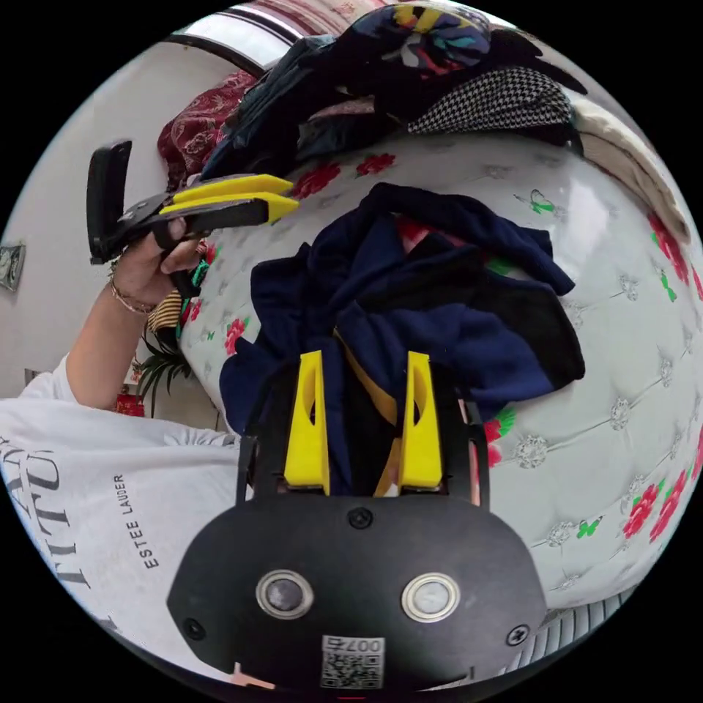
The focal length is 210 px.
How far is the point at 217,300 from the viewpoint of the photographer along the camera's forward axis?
48.7 centimetres

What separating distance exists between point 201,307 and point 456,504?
75.0 centimetres

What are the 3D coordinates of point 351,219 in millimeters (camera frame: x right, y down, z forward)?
(-2, -189, 242)

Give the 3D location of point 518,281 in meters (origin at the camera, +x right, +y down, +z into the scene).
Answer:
(0.169, -0.079, 0.160)

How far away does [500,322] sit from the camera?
0.530 feet

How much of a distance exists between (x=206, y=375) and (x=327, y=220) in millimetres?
454

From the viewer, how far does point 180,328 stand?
607 mm

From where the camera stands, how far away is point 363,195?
29.3 cm

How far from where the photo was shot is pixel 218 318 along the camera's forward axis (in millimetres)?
460

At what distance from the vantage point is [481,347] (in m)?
0.164

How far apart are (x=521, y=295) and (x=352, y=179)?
1.233ft

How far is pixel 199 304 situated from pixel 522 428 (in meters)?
0.828

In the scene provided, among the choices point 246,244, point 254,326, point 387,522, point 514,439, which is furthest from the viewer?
point 246,244

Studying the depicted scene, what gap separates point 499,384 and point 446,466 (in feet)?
0.450

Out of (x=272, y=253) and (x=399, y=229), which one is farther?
(x=272, y=253)

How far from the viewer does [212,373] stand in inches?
16.70

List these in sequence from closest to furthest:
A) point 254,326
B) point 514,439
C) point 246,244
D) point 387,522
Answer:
1. point 387,522
2. point 514,439
3. point 254,326
4. point 246,244

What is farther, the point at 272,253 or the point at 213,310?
the point at 213,310

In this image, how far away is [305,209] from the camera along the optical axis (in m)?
0.365

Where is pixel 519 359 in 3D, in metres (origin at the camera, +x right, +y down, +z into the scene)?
(0.148, 0.000, 0.148)

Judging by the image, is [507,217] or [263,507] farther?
[507,217]

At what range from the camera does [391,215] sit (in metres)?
0.234

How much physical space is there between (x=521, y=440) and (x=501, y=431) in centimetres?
2.3
